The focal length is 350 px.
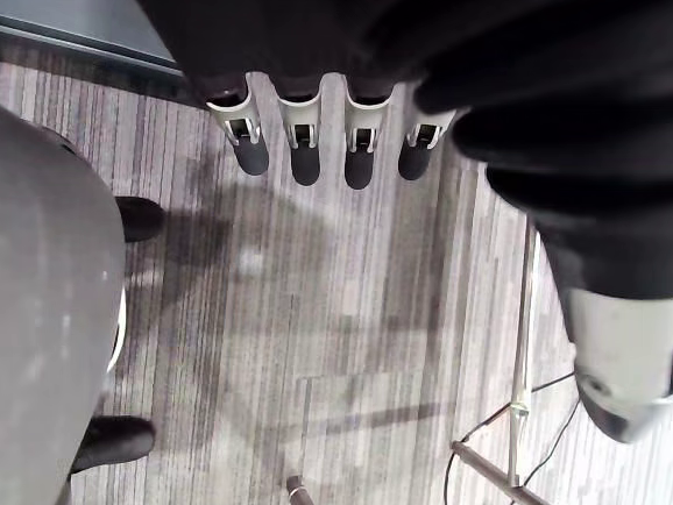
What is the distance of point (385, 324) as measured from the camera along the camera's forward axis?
729 millimetres

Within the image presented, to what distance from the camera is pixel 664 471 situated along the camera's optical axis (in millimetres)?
1203

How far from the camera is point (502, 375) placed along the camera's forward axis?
2.869 ft

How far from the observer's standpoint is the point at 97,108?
0.52 m

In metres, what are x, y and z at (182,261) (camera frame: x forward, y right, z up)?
(0.574, -0.245, -0.014)

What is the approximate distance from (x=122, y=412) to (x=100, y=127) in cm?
42.6

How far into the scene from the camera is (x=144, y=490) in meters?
0.57

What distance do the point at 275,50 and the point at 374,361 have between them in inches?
27.83

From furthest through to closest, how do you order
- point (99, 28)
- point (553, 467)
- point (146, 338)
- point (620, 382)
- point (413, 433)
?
1. point (553, 467)
2. point (413, 433)
3. point (146, 338)
4. point (99, 28)
5. point (620, 382)

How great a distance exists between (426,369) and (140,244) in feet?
2.00

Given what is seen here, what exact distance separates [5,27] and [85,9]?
0.08 m

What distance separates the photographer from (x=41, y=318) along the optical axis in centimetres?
16.1

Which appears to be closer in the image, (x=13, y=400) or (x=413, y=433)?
(x=13, y=400)

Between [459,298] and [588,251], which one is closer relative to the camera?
[588,251]

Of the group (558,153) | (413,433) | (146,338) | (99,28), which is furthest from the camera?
(413,433)

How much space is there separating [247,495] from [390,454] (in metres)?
0.30

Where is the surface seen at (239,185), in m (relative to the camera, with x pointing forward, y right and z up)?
(0.605, -0.162, 0.112)

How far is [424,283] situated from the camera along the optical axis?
2.508ft

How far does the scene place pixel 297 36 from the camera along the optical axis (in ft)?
0.23

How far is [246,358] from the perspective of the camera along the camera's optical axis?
0.62 meters

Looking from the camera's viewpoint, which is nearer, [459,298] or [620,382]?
[620,382]

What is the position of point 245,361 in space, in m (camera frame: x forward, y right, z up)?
(0.619, -0.159, -0.191)

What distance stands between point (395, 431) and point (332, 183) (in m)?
0.54
